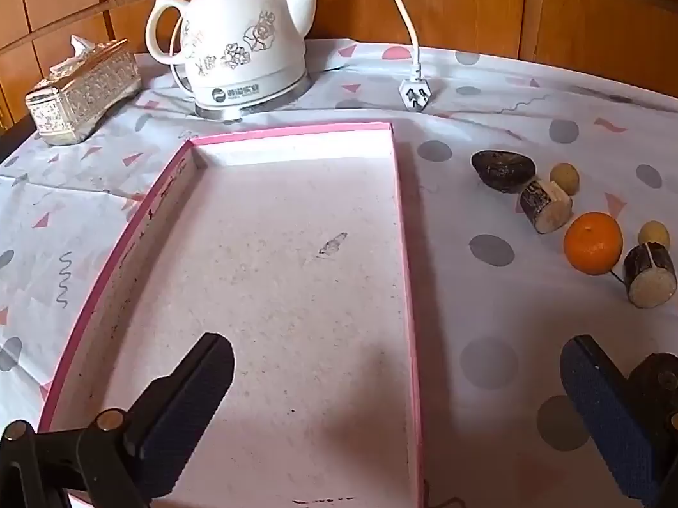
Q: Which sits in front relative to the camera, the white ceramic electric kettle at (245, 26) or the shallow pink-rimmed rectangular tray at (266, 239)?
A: The shallow pink-rimmed rectangular tray is the nearer one.
